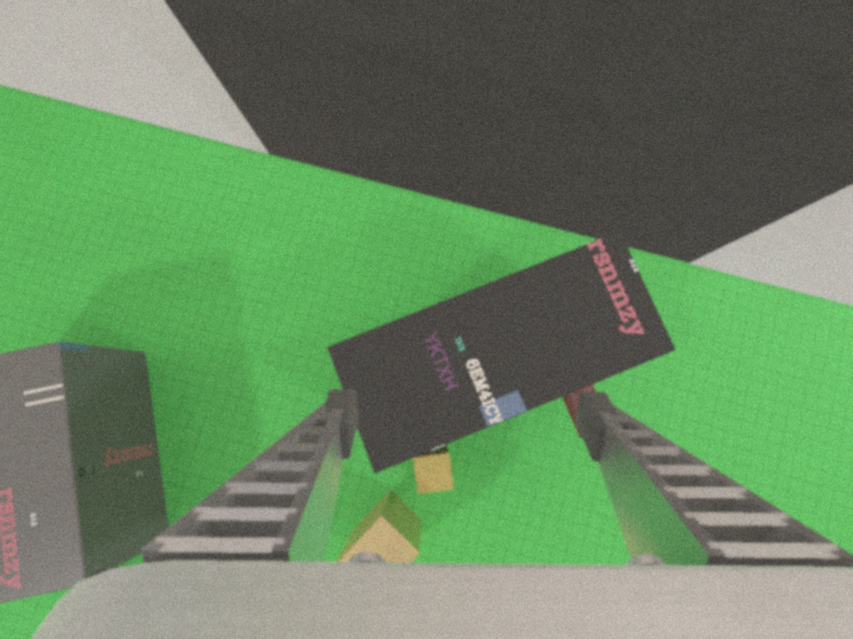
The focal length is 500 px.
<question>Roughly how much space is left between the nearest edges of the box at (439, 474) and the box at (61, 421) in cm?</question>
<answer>roughly 19.4 centimetres</answer>
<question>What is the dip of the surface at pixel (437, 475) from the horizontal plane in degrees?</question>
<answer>roughly 0 deg</answer>
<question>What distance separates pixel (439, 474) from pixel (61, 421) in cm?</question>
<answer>roughly 23.3 centimetres</answer>
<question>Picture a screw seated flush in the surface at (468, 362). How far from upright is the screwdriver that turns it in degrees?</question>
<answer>roughly 0 deg</answer>
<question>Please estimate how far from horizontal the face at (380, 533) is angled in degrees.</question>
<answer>roughly 0 deg</answer>
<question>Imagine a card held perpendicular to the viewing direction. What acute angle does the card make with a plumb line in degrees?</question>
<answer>roughly 82 deg</answer>
